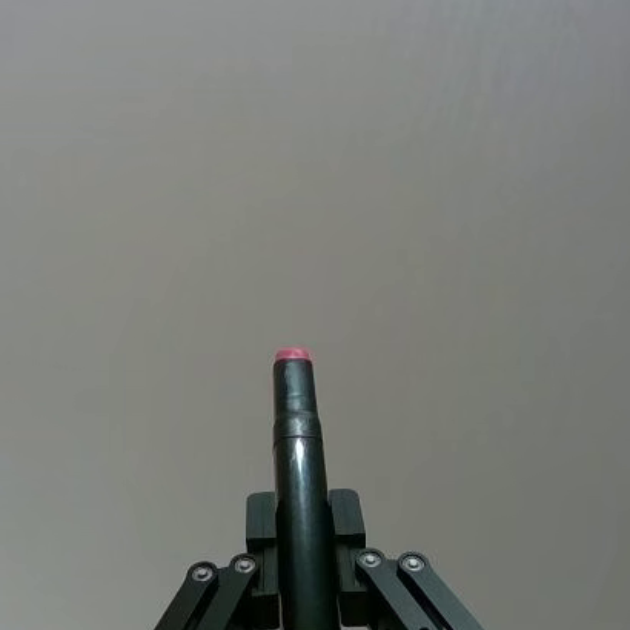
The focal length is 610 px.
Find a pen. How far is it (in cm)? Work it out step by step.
Pixel: (295, 475)
Endpoints: (275, 492), (327, 489)
Apparent size = √((327 − 275)² + (492 − 489)²) = 52 px
True size ≈ 1.3 cm
Distance from the camera = focal length × true size ÷ apparent size = 610 × 1.3 ÷ 52 = 15.2 cm
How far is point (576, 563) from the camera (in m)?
0.248
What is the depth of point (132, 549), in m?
0.320
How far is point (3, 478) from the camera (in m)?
0.347
